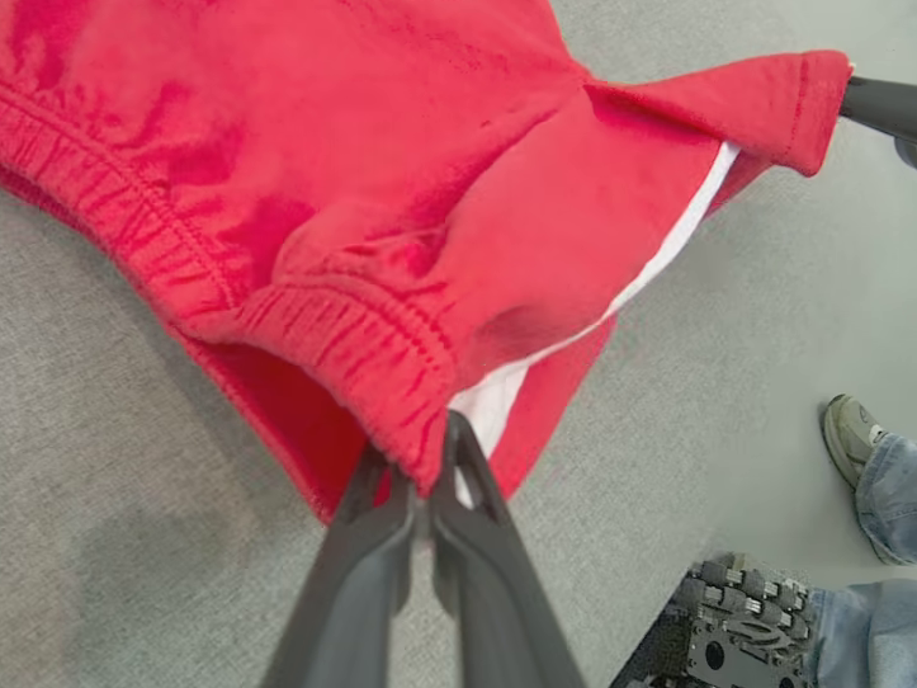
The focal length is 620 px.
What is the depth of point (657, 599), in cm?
29.4
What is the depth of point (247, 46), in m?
0.197
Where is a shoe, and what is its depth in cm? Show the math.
Position in the image: (847, 434)
Edges: (822, 410), (869, 462)
Apparent span = √((869 - 822)² + (462 - 410)²) = 70 px
Physical span ≈ 10.8 cm
Depth = focal length · physical span / apparent span = 620 · 10.8 / 70 = 95.7 cm
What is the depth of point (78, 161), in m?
0.163
